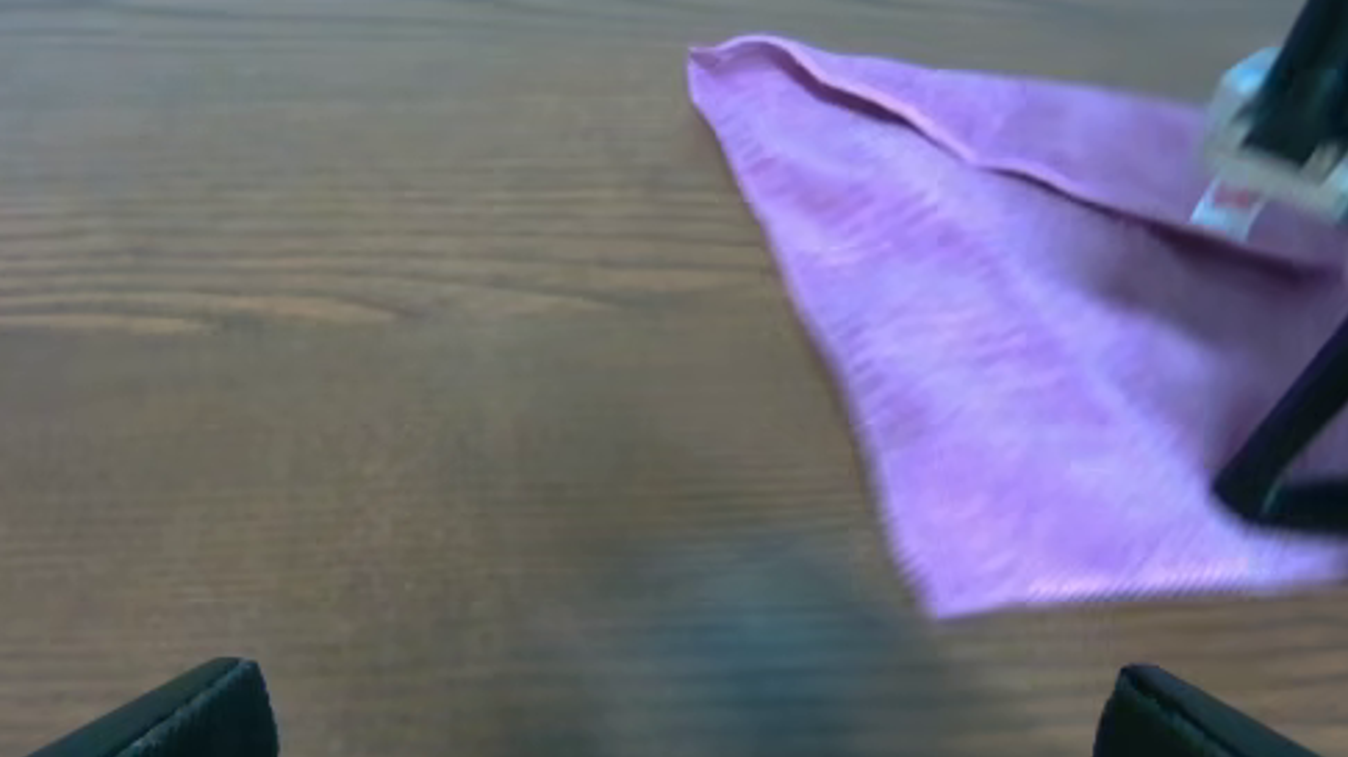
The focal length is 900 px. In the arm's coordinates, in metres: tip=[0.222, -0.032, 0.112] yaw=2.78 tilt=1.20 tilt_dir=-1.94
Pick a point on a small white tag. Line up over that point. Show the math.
Small white tag: at (1230, 223)
Going straight down, the gripper lands: below the image
Gap right in the image ≈ 0.217 m
Gap up in the image ≈ 0.246 m
Image right, in the arm's axes = (cos(yaw), sin(yaw)) = (cos(2.78), sin(2.78)) = (-0.935, 0.354)
Image up, in the arm's axes = (-sin(yaw), cos(yaw)) = (-0.354, -0.935)
Move = gap right × image right + gap up × image up = 0.217 × (-0.935, 0.354) + 0.246 × (-0.354, -0.935) = (-0.290, -0.153) m
Target = tip + move = (0.222, -0.032) + (-0.290, -0.153) = (-0.068, -0.185) m
Distance to move = √((-0.290)² + (-0.153)²) = 0.328 m
Already lined up (within 0.02 m)? 0.328 ≥ 0.02, so no
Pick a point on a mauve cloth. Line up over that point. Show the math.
Mauve cloth: at (1069, 345)
Going straight down, the gripper lands: below the image
Gap right in the image ≈ 0.139 m
Gap up in the image ≈ 0.184 m
Image right, in the arm's axes = (cos(yaw), sin(yaw)) = (cos(2.78), sin(2.78)) = (-0.935, 0.354)
Image up, in the arm's axes = (-sin(yaw), cos(yaw)) = (-0.354, -0.935)
Move = gap right × image right + gap up × image up = 0.139 × (-0.935, 0.354) + 0.184 × (-0.354, -0.935) = (-0.195, -0.123) m
Target = tip + move = (0.222, -0.032) + (-0.195, -0.123) = (0.027, -0.155) m
Distance to move = √((-0.195)² + (-0.123)²) = 0.231 m
Already lined up (within 0.02 m)? 0.231 ≥ 0.02, so no
